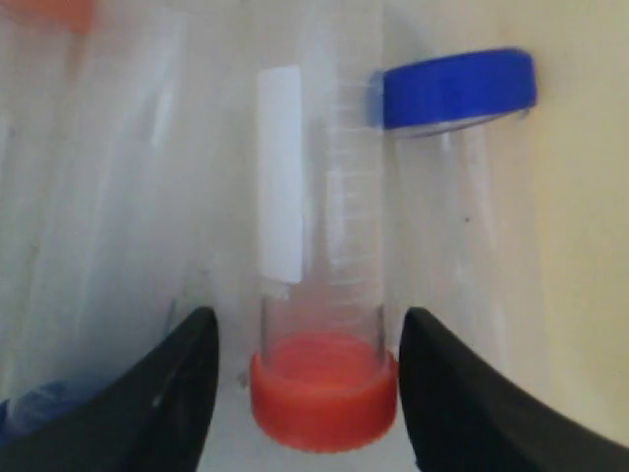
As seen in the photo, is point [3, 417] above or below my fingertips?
Below.
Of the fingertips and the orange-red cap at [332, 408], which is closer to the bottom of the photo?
The orange-red cap at [332, 408].
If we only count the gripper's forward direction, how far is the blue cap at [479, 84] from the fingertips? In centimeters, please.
1.3 cm.
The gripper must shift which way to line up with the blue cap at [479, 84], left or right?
Right.
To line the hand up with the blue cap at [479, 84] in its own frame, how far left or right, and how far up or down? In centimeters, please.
3.8 cm to the right, 6.1 cm up.
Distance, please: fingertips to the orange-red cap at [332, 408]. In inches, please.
0.7 in.
